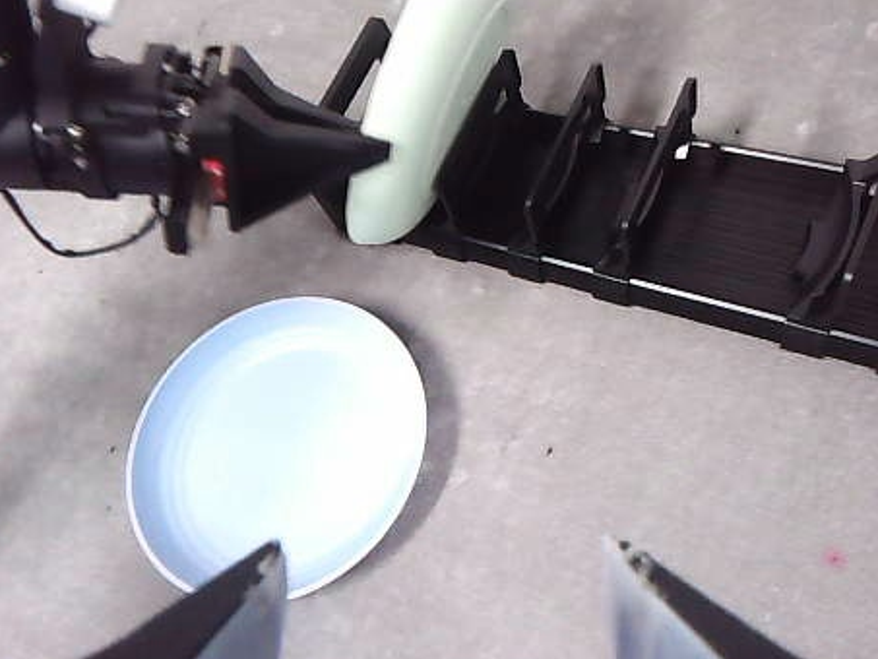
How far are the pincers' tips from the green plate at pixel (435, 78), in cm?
about 33.6 cm
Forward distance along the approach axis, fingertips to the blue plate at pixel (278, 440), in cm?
about 39.6 cm
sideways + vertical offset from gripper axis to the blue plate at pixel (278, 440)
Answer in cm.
left: 11.7 cm, down: 15.8 cm
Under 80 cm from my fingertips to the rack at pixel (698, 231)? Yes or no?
yes
